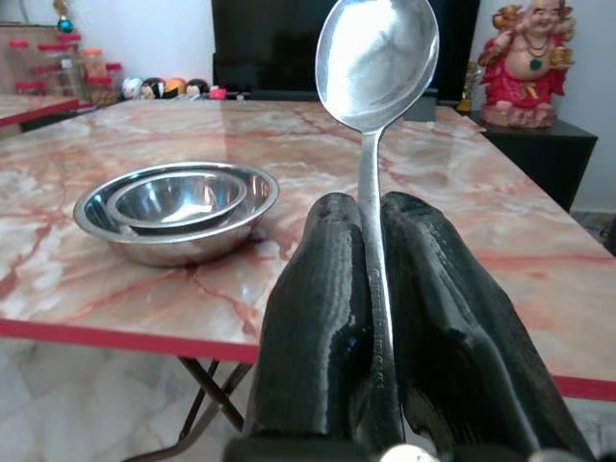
Is the upright spoon at pixel (377, 57) set back farther from the camera than pixel (518, 322)? Yes or no? yes
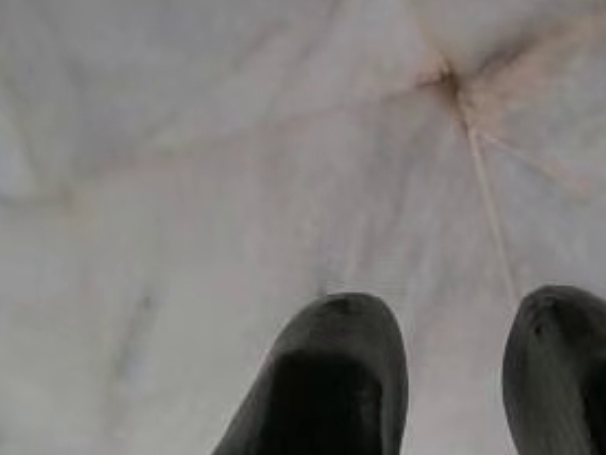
Is the marble floor at pixel (7, 172) set back farther from the camera than pixel (394, 238)? Yes or no? yes
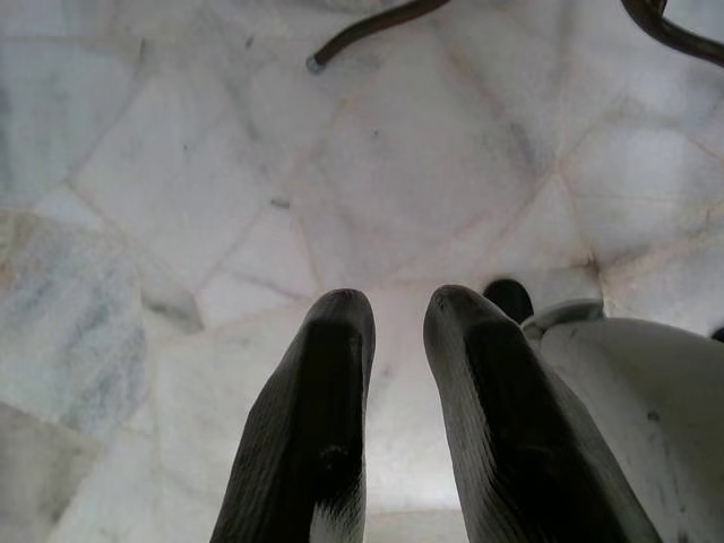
Is pixel (567, 44) set back farther from the camera than the pale marble floor at pixel (170, 170)? Yes or no? no
